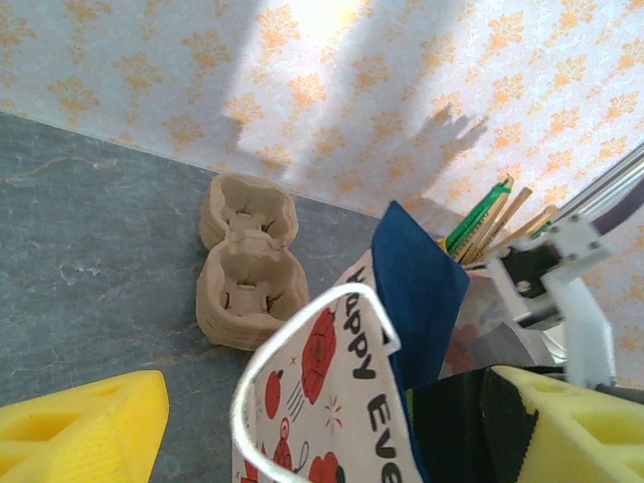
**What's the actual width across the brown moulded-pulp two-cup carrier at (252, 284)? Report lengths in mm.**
approximately 102 millimetres

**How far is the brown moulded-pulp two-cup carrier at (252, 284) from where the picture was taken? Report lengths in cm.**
approximately 44.6 centimetres

